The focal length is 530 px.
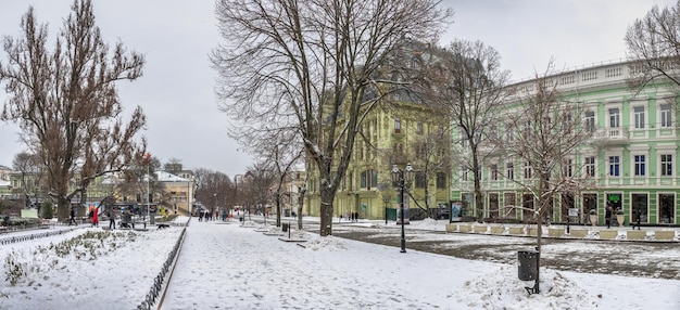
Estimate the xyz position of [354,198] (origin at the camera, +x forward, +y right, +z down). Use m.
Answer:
(67.19, 1.84, 5.53)

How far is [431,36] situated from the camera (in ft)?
67.3

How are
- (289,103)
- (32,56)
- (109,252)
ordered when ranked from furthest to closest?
1. (32,56)
2. (289,103)
3. (109,252)

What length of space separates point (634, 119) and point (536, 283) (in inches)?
1398

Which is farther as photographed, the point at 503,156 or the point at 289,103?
the point at 503,156

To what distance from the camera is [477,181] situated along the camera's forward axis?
1421 inches

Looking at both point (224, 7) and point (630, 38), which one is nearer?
point (224, 7)

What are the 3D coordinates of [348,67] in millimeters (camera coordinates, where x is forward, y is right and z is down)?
(21484, 327, -3513)

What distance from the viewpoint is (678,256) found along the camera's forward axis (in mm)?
17609

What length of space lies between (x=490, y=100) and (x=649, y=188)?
12970 mm

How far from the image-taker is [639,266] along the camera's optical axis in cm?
1507

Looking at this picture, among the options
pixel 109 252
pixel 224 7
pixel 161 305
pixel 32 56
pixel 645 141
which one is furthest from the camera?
pixel 645 141

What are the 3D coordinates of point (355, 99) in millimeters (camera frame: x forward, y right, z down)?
(21734, 640, -2274)

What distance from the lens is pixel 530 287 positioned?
9680 millimetres

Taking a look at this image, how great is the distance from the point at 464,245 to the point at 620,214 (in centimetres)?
2081

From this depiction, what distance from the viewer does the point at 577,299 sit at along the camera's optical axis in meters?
9.39

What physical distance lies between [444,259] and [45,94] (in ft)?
94.8

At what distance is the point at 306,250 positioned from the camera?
19219mm

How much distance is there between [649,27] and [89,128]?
3489cm

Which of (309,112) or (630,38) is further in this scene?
(630,38)

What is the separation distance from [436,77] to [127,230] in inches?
810

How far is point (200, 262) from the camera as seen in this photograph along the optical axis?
600 inches

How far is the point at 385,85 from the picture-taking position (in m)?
24.4
